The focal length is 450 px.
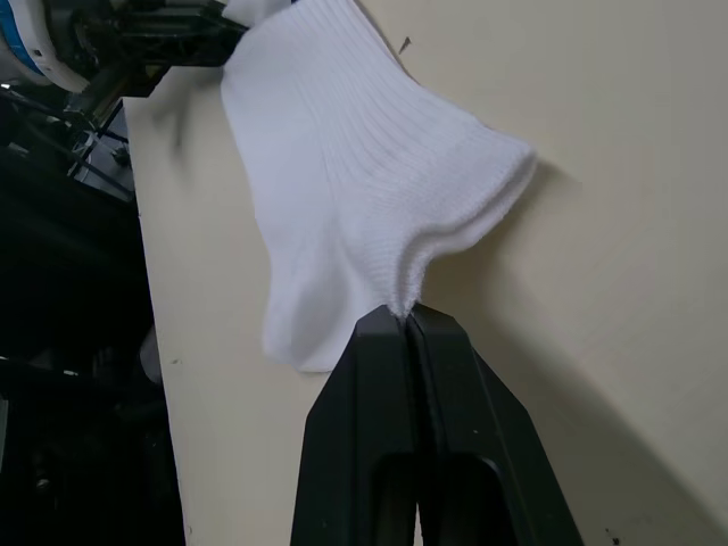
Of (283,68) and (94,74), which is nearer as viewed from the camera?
(283,68)

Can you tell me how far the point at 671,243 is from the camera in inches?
3.65

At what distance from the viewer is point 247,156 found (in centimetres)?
20.0

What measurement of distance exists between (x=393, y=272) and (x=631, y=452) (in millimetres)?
60

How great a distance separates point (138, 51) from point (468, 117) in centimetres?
20.0

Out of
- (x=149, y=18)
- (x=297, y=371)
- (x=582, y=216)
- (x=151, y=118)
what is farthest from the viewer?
(x=151, y=118)

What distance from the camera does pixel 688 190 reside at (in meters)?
0.09

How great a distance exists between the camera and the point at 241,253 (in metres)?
0.19

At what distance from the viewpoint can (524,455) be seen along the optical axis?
6.0cm

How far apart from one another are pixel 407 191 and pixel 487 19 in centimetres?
6.9

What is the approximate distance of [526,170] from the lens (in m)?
0.11

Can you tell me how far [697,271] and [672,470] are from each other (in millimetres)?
39

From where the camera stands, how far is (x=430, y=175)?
119 millimetres

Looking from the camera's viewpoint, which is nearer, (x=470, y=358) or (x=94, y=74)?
(x=470, y=358)

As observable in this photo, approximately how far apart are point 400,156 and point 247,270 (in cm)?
8.2

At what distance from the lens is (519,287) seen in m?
0.10

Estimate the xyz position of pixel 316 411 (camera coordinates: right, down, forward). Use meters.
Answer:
(-0.007, 0.021, 0.067)

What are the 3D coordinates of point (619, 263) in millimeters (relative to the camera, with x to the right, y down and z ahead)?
(56, -2, 97)

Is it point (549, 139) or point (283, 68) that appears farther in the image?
point (283, 68)

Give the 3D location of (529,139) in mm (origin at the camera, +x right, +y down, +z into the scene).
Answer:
(42, -34, 113)

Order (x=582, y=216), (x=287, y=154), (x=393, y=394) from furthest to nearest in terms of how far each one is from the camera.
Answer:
(x=287, y=154) → (x=582, y=216) → (x=393, y=394)

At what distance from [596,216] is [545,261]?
15mm

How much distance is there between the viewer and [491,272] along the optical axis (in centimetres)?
10.9
